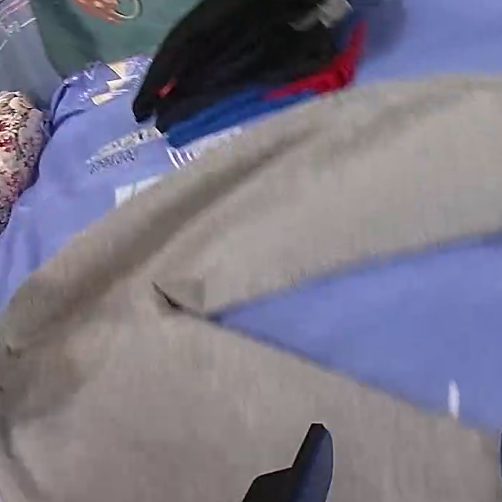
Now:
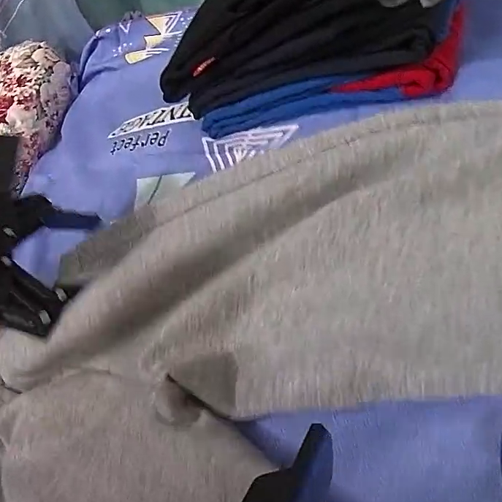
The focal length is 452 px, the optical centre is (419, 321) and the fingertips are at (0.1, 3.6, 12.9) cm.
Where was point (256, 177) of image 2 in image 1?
[213, 160]
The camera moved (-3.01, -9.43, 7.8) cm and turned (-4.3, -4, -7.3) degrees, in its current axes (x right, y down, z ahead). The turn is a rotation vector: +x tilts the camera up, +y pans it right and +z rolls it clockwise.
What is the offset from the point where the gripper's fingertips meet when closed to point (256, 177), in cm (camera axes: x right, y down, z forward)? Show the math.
In image 1: (213, 160)
Lens distortion: too large to triangulate
Depth ≈ 27.6 cm
Right of the camera ≈ -10.8 cm
Down from the camera ≈ -9.6 cm
Offset = (right, down, depth) - fingertips = (-10.8, -9.6, 27.6) - (0.1, 3.6, 12.9) = (-10.9, -13.2, 14.7) cm
Would the fingertips close on that exact spot? no
